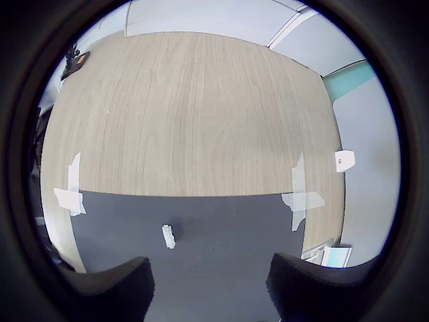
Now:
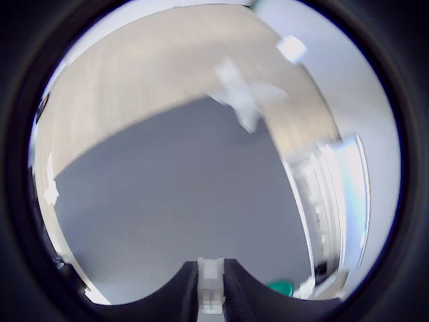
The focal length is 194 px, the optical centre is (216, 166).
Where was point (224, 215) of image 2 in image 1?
[255, 279]
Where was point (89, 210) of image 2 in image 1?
[135, 251]
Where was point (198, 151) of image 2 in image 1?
[258, 237]
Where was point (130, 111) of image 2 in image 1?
[214, 181]
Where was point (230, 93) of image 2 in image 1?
[294, 197]
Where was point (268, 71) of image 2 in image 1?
[321, 180]
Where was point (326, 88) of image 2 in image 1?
[350, 203]
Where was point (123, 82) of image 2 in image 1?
[211, 138]
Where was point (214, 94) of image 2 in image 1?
[284, 196]
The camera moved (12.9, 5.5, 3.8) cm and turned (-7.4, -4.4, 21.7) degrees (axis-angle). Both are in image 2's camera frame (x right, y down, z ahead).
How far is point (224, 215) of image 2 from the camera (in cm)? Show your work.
In image 1: (255, 279)
Lens distortion: too large to triangulate
Depth by eye ≈ 21.5 cm
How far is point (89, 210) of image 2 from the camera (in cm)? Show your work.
In image 1: (135, 251)
Lens distortion: too large to triangulate
Depth by eye ≈ 19.0 cm
